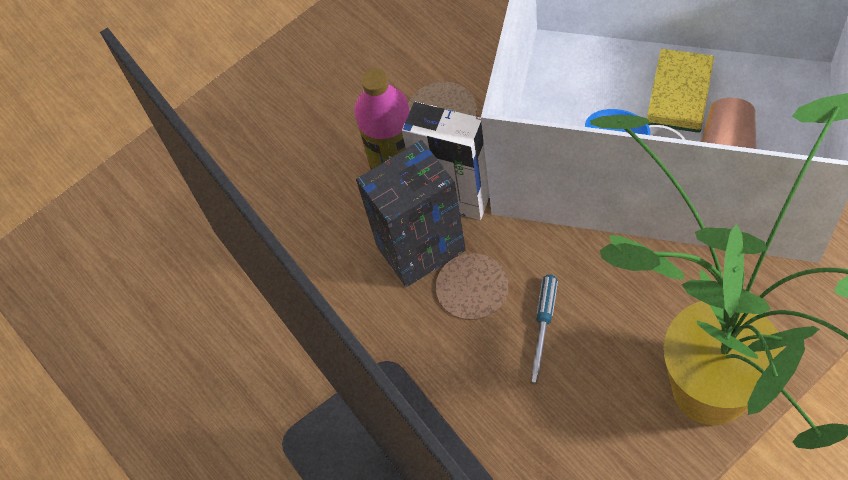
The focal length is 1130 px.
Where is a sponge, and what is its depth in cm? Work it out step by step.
Pixel: (680, 90)
Opposite edges: (653, 85), (707, 94)
Size in pixels = sqrt((707 - 653)**2 + (94 - 85)**2) = 55 px
Actual size ~ 6.9 cm
Distance = focal length * actual size / size in pixels = 1130 * 6.9 / 55 = 141.8 cm
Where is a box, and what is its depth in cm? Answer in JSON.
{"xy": [413, 212], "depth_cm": 125.7}
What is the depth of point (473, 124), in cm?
128.5
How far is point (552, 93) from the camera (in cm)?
149.8
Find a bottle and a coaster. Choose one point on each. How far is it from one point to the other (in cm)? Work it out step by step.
Bottle: at (380, 117), depth ~ 133.1 cm
Coaster: at (472, 286), depth ~ 137.7 cm
Gap in the image plane ~ 23.0 cm
Depth gap = 137.7 - 133.1 = 4.6 cm
Distance = sqrt(gap in the image plane**2 + depth gap**2) = sqrt(23.0**2 + 4.6**2) = 23.5 cm
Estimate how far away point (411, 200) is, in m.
1.250
